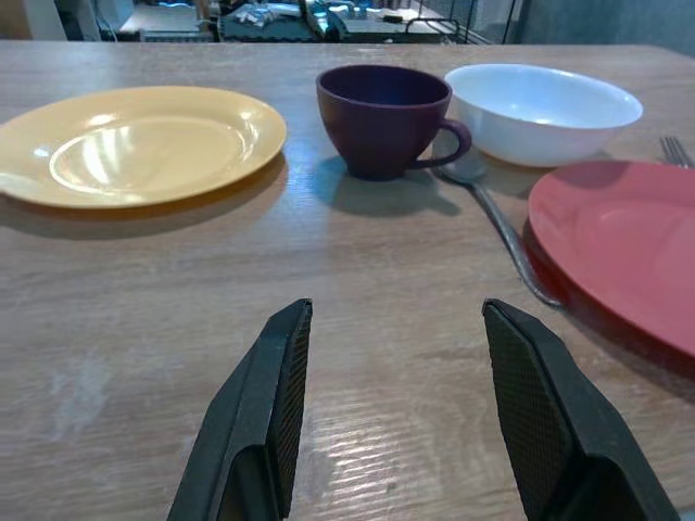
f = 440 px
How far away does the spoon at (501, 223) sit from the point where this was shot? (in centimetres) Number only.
28.5
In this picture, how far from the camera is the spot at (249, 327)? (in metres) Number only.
0.208
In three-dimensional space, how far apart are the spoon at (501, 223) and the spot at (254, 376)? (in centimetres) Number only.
24.2
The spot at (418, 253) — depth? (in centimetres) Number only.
25.9
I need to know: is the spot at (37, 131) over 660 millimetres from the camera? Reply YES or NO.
NO
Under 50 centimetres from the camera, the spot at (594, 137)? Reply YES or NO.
YES
